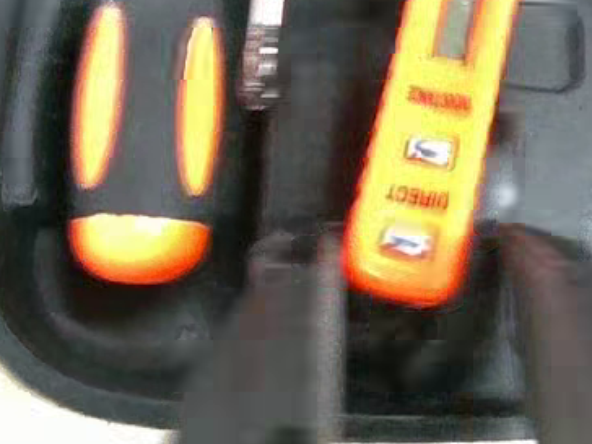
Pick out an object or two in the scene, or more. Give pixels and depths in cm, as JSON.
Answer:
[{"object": "black-and-orange-handled screwdriver", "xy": [142, 113], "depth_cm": 10.6}, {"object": "slim all-orange tester screwdriver", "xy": [433, 87], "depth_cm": 8.7}]

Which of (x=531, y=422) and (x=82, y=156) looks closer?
(x=531, y=422)

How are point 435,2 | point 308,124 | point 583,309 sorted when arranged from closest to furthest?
point 583,309 → point 435,2 → point 308,124

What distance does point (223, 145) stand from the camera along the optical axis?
4.45 inches

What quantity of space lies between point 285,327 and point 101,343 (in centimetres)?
5.2

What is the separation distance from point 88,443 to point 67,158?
0.050m

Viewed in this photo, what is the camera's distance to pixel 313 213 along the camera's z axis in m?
0.113

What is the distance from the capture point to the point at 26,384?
9.6cm

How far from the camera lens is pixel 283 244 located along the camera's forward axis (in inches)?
3.36

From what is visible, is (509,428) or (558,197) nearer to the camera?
(509,428)

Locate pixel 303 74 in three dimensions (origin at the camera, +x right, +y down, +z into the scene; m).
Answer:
(0.001, -0.027, 0.118)

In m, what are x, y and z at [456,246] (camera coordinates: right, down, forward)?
(0.020, 0.003, 0.080)

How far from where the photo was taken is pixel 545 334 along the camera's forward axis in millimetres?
68

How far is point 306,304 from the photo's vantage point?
0.071 m

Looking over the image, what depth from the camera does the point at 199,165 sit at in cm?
10.7

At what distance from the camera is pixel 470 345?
0.093 m

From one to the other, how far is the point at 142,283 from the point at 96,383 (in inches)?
0.66
